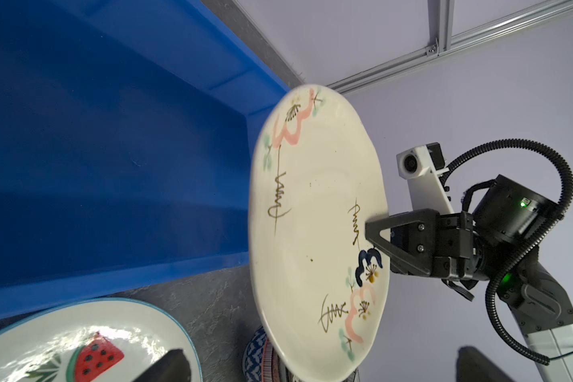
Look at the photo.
### Suppose the image is cut in two down the middle and only the left piece is saved. Is the part of the blue plastic bin located at 101,101 in the saved piece?
[A] no [B] yes
[B]

### To retreat from the blue plastic bin located at 101,101, should a gripper at the image's centre head right or left in the picture?
[A] right [B] left
[A]

